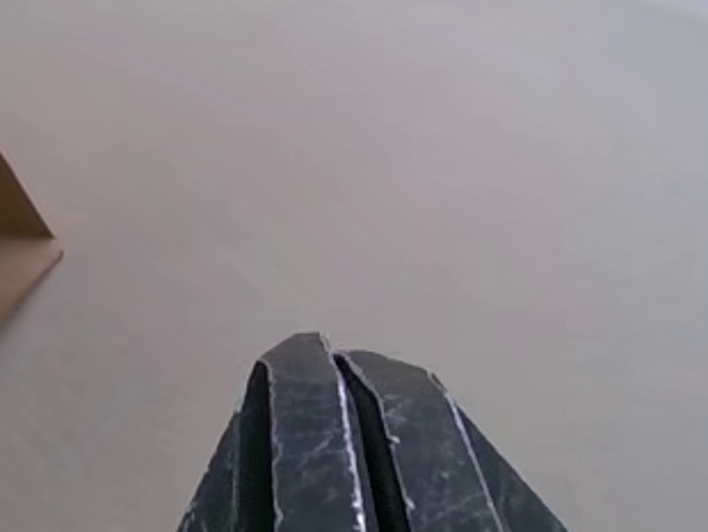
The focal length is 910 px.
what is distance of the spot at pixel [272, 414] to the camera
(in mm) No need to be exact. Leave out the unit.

73

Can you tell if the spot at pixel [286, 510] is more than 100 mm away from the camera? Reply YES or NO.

NO.

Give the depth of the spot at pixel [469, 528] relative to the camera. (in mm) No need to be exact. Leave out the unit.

66

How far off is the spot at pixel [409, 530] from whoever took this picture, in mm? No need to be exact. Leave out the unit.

64

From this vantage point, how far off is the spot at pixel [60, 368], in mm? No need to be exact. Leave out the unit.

177

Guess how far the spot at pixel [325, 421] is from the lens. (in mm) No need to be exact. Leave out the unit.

73

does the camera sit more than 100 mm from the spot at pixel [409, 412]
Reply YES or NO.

NO.

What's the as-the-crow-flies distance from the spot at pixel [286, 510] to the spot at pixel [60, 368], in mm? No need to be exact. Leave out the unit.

125

